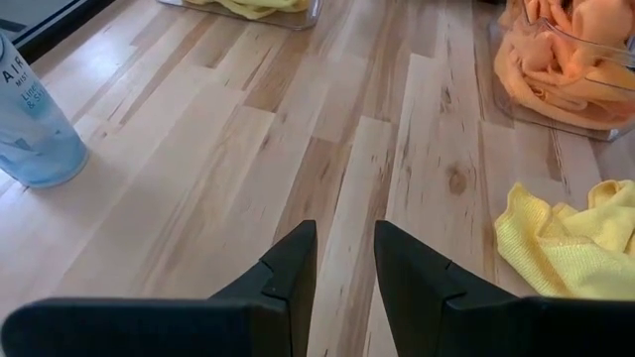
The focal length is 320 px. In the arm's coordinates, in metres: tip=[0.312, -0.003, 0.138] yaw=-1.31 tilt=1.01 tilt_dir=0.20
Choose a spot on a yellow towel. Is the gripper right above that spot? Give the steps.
Yellow towel: at (568, 247)
Where the gripper would land: (315, 335)
Error right in the image ≈ 0.178 m
Error up in the image ≈ 0.049 m
Image right, in the arm's axes = (cos(yaw), sin(yaw)) = (cos(-1.31), sin(-1.31)) = (0.258, -0.966)
Image up, in the arm's axes = (-sin(yaw), cos(yaw)) = (0.966, 0.258)
Move = error right * image right + error up * image up = 0.178 * (0.258, -0.966) + 0.049 * (0.966, 0.258) = (0.093, -0.159) m
New position = tip + move = (0.312, -0.003) + (0.093, -0.159) = (0.405, -0.162) m
Length of the move = sqrt(0.093^2 + (-0.159)^2) = 0.184 m
Lined up (within 0.02 m)? 0.184 >= 0.02, so no
